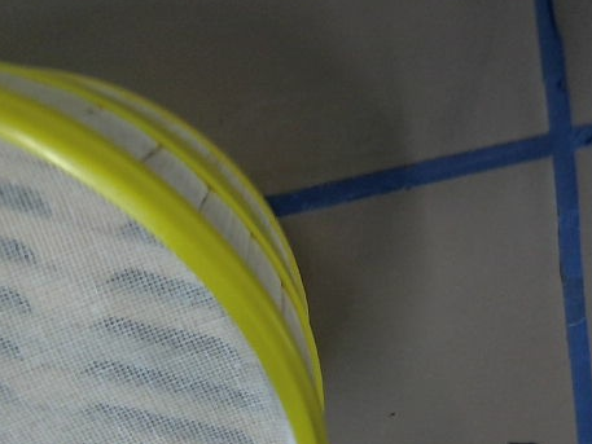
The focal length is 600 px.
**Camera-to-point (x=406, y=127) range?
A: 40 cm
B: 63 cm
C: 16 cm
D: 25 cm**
D

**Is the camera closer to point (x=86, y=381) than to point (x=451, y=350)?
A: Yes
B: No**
A

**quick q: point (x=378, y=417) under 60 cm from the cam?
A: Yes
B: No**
A

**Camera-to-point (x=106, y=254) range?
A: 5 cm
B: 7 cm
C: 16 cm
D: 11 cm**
C

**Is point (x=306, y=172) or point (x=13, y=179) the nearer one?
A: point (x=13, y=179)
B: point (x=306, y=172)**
A

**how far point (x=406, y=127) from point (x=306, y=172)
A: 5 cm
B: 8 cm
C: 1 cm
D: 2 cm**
A

